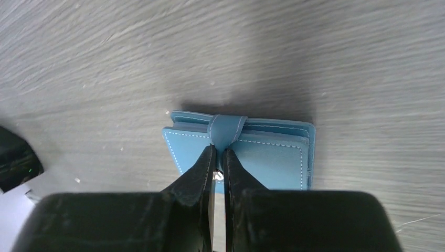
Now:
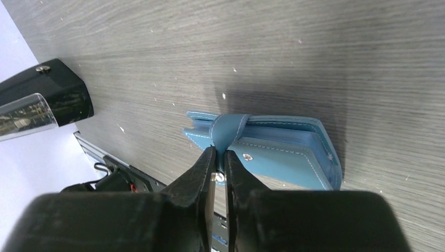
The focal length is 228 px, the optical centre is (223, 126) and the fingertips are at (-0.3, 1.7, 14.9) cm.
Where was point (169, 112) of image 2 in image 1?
[119, 157]
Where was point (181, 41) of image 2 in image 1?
[113, 92]
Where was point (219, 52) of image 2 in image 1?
[151, 98]
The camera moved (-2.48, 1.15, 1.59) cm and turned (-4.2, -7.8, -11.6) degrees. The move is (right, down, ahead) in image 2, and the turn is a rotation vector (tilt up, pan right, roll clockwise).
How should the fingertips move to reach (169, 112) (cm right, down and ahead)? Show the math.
In image 1: (119, 157)
Lens distortion: small
Corrected for the turn = (119, 157) rotated by (4.2, 7.8, 11.6) degrees = (152, 122)
Disparity in x = 152 − 169 = -17 px
Pixels from centre = 152 − 223 = -71 px
Depth = (focal length × move right − pixels from centre × move ahead) ÷ disparity = (228 × (-2.48) − (-71) × 1.59) ÷ (-17) = (-565.44 − (-112.89)) ÷ (-17) = -452.55 ÷ (-17) = 26.6 cm
Right of the camera = (x − centre x) × depth ÷ focal length = (169 − 223) × 26.6 ÷ 228 = -6.3 cm
Down from the camera = (y − centre y) × depth ÷ focal length = (112 − 126) × 26.6 ÷ 228 = -1.6 cm
Offset = (right, down, depth) − fingertips = (-6.3, -1.6, 26.6) − (-0.3, 1.7, 14.9) = (-6.0, -3.3, 11.7) cm
If I closed now, would that point be between the fingertips? no
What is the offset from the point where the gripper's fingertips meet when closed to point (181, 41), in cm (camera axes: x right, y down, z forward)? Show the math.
In image 1: (113, 92)
Lens distortion: small
Corrected for the turn = (113, 92) rotated by (4.2, 7.8, 11.6) degrees = (158, 59)
Disparity in x = 158 − 181 = -23 px
Pixels from centre = 158 − 223 = -65 px
Depth = (focal length × move right − pixels from centre × move ahead) ÷ disparity = (228 × (-2.48) − (-65) × 1.59) ÷ (-23) = (-565.44 − (-103.35)) ÷ (-23) = -462.09 ÷ (-23) = 20.1 cm
Right of the camera = (x − centre x) × depth ÷ focal length = (181 − 223) × 20.1 ÷ 228 = -3.7 cm
Down from the camera = (y − centre y) × depth ÷ focal length = (41 − 126) × 20.1 ÷ 228 = -7.5 cm
Offset = (right, down, depth) − fingertips = (-3.7, -7.5, 20.1) − (-0.3, 1.7, 14.9) = (-3.4, -9.2, 5.2) cm
If I closed now, would that point be between the fingertips? no
